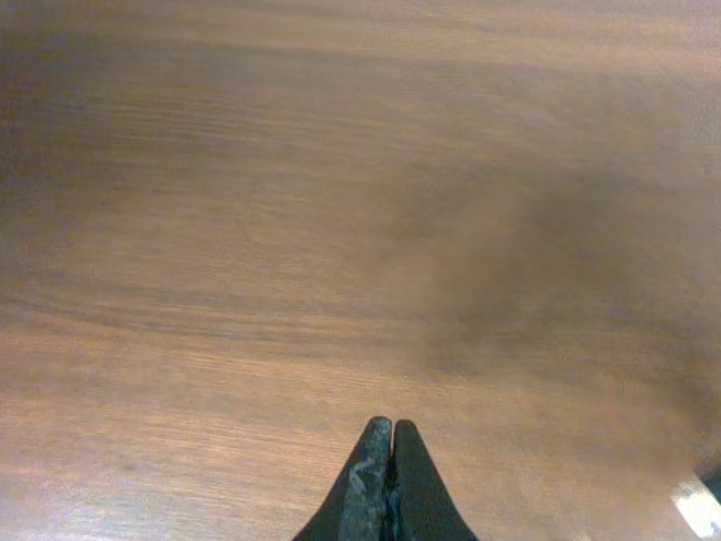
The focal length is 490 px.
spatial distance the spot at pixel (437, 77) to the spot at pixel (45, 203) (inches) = 13.6
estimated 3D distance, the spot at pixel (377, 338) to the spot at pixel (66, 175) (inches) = 11.7
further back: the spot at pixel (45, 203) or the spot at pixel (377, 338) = spot at pixel (45, 203)
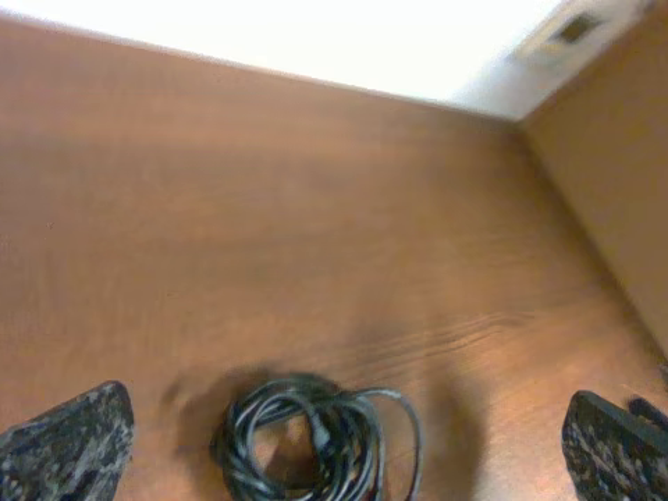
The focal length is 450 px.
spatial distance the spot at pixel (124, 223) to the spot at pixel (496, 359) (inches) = 17.2
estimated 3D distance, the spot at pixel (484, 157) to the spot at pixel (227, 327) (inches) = 24.6
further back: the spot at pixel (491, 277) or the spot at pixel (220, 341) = spot at pixel (491, 277)
